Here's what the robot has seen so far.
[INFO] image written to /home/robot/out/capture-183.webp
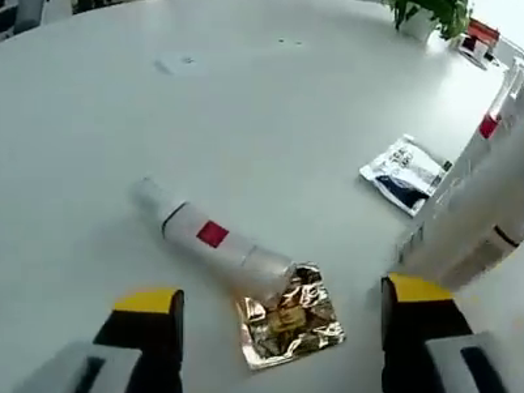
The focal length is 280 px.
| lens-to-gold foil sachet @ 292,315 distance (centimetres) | 16.3 |
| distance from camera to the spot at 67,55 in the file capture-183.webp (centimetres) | 37.1 |
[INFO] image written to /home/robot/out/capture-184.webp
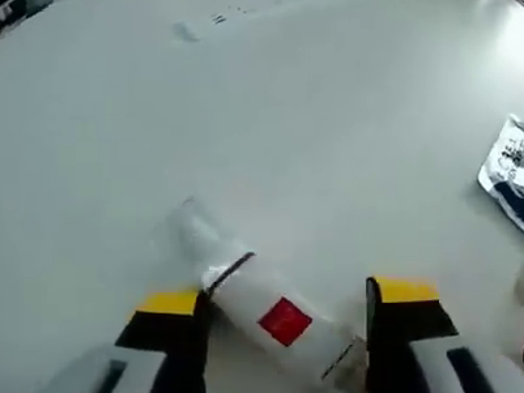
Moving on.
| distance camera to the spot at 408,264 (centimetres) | 12.8 |
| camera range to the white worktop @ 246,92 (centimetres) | 19.6 |
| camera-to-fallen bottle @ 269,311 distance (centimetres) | 10.9 |
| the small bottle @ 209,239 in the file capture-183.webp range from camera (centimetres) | 16.0 |
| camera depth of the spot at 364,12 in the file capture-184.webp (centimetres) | 26.4 |
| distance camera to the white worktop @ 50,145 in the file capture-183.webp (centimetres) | 22.8 |
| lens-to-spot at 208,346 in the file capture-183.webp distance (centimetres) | 14.6 |
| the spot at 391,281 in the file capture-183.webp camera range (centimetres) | 10.2 |
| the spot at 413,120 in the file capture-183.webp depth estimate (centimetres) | 33.6 |
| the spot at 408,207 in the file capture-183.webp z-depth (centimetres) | 22.9 |
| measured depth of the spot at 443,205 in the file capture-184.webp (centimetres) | 14.2 |
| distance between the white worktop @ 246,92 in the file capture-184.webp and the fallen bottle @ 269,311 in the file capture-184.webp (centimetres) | 15.5 |
